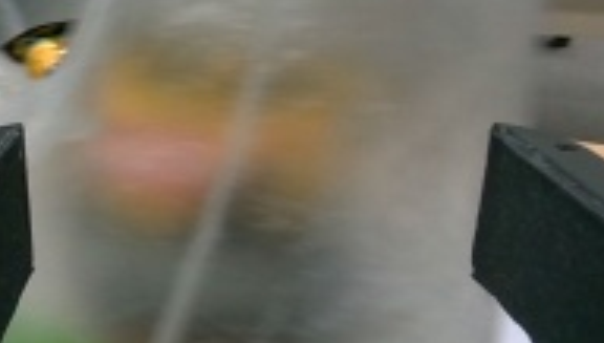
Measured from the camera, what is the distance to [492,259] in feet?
0.352

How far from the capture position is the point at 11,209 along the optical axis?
0.091 metres

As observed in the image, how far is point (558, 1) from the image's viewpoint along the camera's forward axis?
1.467 metres

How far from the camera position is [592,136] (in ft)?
5.680

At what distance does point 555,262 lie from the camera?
0.091 m

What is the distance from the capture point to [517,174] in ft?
0.321

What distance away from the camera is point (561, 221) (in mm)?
89

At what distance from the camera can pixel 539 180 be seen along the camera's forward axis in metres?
0.094

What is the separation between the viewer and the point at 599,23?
1463 millimetres
